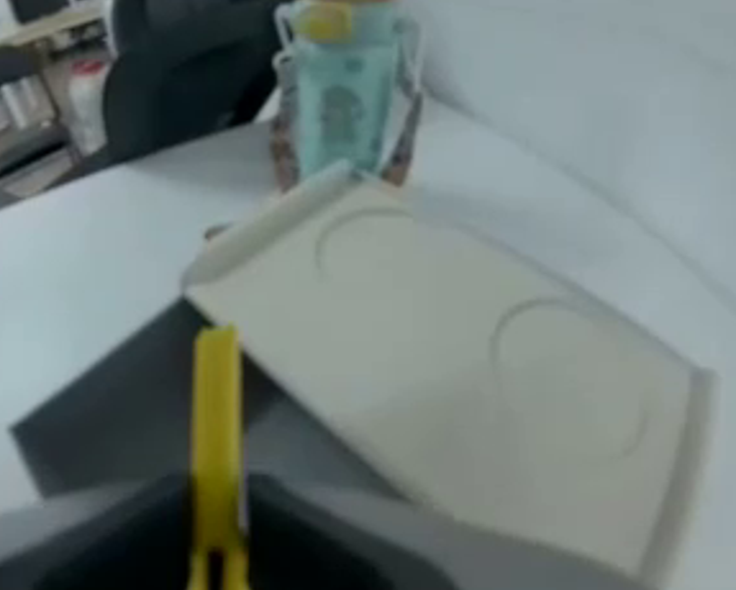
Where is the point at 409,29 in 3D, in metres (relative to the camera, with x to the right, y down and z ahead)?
(0.043, -0.192, 0.264)

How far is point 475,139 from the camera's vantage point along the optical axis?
19.67 inches

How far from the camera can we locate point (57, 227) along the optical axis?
0.966 ft

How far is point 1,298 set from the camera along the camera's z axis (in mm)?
225

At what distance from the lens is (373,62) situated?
0.855 ft

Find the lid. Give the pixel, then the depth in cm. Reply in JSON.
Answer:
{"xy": [468, 342], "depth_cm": 18.4}

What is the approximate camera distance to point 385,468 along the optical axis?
141mm

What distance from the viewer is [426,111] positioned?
545mm

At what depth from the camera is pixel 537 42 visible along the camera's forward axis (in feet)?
1.387

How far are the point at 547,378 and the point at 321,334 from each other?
0.338ft

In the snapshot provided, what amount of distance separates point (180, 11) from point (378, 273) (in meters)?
0.449

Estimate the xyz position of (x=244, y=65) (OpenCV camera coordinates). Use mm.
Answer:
(-147, -317, 461)

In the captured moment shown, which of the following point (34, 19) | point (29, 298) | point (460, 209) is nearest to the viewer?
point (29, 298)

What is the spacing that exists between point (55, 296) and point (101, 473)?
0.563 feet

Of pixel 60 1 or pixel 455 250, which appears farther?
pixel 60 1

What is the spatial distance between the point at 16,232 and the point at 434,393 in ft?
1.353

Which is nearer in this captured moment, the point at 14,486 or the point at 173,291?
the point at 14,486

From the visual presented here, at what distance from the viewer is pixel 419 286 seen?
0.667 ft

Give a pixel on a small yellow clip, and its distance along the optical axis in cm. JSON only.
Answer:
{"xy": [216, 460], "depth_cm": 9.8}
